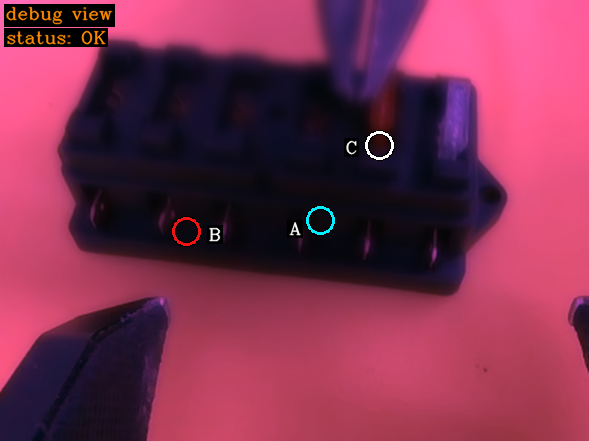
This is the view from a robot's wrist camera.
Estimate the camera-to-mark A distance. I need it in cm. 12.9
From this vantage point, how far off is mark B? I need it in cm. 13.6
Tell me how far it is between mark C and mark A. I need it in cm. 2.0
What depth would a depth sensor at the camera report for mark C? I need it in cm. 12.5
